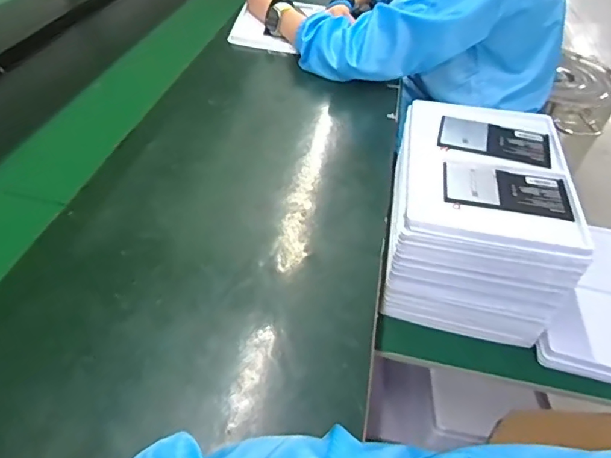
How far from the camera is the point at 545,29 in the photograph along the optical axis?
0.881 m

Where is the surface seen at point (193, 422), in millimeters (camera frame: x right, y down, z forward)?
(-99, 168, 430)

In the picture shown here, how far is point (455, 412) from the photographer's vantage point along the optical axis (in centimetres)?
94.5

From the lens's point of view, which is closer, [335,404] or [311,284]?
[335,404]

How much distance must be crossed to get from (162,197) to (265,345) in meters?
0.252

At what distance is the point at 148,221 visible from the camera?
586 millimetres

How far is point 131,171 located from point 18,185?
0.185 metres

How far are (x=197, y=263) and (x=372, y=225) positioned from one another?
228 mm

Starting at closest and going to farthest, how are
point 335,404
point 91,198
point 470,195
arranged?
point 335,404
point 91,198
point 470,195

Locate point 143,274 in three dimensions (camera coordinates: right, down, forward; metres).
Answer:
(-0.180, 0.050, 0.531)

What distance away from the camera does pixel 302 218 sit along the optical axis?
0.618 meters

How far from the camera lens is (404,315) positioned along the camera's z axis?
800mm

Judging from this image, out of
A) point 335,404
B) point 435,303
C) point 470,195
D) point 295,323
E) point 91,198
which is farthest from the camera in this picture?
point 435,303

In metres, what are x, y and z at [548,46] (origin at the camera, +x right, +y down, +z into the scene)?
(0.451, -0.342, 0.897)

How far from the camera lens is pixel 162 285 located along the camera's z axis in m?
0.521

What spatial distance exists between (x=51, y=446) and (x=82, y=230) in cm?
24.2

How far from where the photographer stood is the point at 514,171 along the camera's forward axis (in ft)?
2.473

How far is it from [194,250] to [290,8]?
0.614 m

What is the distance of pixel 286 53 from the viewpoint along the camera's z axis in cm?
93.0

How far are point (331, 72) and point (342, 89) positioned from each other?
1.48 inches

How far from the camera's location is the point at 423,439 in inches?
38.65

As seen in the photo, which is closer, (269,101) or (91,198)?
(91,198)
